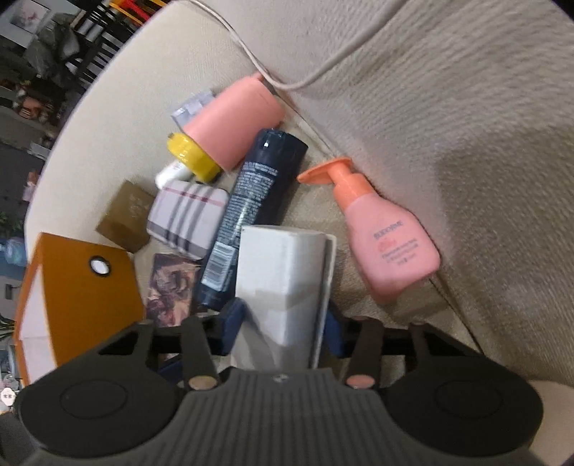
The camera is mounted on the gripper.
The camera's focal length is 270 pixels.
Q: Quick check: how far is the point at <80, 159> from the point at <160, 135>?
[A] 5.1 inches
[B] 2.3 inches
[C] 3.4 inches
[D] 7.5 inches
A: [A] 5.1 inches
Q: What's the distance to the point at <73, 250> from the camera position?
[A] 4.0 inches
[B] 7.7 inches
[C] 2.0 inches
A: [B] 7.7 inches
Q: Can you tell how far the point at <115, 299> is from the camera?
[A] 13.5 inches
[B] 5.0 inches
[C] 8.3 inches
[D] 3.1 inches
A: [C] 8.3 inches
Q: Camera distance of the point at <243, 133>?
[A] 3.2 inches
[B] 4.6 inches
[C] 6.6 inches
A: [C] 6.6 inches
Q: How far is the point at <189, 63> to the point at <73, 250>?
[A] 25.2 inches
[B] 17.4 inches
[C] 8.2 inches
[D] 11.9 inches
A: [C] 8.2 inches
